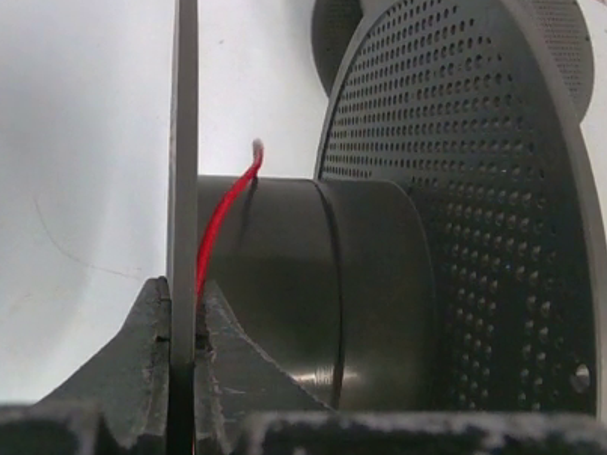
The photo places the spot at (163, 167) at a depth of 39.3 centimetres.
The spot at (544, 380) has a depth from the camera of 12.3 centimetres.
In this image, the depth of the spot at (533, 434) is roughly 3.6 centimetres.
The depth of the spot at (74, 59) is 38.1 centimetres.
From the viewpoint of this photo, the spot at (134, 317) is 11.4 centimetres away.
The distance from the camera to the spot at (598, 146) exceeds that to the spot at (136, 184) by 21.7 centimetres.
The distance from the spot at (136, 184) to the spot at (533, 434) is 36.4 centimetres.
